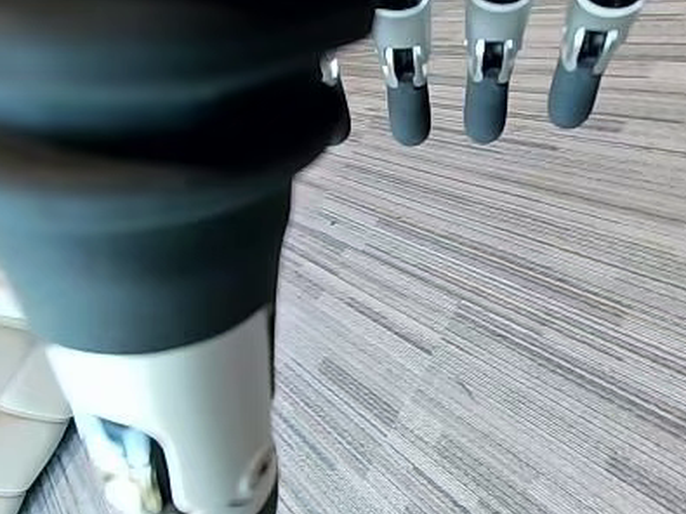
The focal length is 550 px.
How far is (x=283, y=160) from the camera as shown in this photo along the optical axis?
0.206ft

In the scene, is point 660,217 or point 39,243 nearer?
point 39,243

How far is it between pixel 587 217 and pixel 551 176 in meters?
0.100

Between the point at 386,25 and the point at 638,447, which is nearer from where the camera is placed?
the point at 386,25

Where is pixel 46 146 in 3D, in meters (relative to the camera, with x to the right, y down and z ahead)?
(-0.026, -0.010, 0.052)

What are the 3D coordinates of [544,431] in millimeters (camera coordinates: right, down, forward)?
(253, 217, 678)

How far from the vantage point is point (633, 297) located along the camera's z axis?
26.25 inches

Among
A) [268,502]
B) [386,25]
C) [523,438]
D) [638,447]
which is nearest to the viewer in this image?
[268,502]

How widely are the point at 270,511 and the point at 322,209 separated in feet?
3.557

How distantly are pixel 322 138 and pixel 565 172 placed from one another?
81.9 centimetres

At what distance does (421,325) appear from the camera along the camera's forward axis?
0.872 metres

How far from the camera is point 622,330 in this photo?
2.167ft

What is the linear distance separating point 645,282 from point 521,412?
22.8 centimetres

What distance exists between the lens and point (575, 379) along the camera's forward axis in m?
0.675

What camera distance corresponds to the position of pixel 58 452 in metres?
1.483

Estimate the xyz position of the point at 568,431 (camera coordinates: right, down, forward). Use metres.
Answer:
(0.276, 0.212, 0.659)

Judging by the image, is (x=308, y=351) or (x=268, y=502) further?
(x=308, y=351)

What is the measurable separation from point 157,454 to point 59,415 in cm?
150.7

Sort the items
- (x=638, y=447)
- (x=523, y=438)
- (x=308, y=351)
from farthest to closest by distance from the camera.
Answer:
(x=308, y=351) → (x=523, y=438) → (x=638, y=447)

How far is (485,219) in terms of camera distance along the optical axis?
87.2cm

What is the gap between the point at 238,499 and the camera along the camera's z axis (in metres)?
0.090

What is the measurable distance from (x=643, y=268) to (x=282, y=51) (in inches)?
28.64

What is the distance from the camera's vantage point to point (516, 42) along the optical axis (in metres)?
0.139
